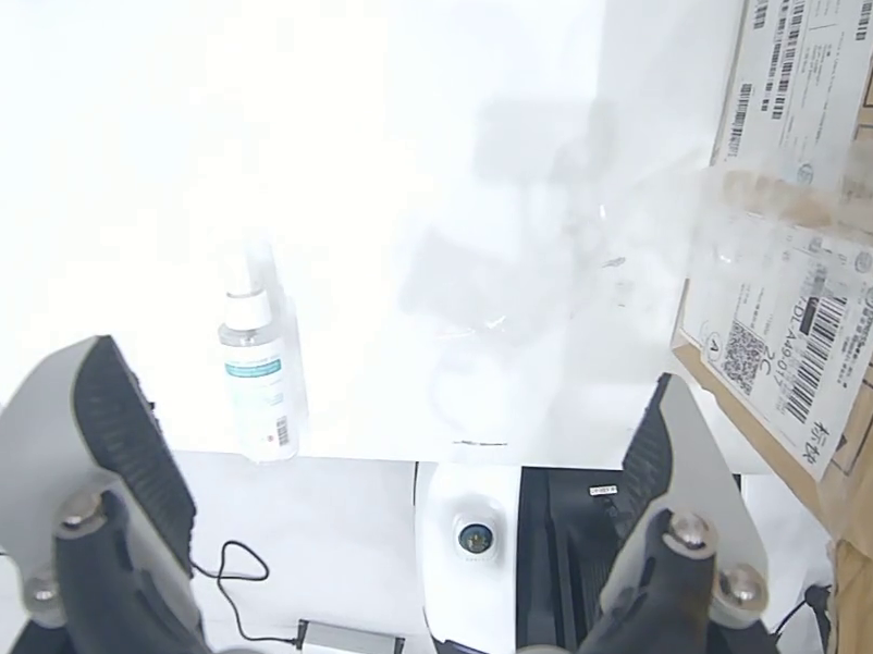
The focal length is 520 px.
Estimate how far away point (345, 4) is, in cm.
25.4
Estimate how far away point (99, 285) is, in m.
0.33
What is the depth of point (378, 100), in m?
0.27
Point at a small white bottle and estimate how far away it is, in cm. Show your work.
Position in the image: (254, 349)
Edge pixels: (235, 256), (273, 459)
Size in the image = √((273 − 235)² + (459 − 256)²) = 207 px
True size ≈ 13.1 cm
Depth = focal length × true size ÷ size in the image = 520 × 13.1 ÷ 207 = 32.9 cm
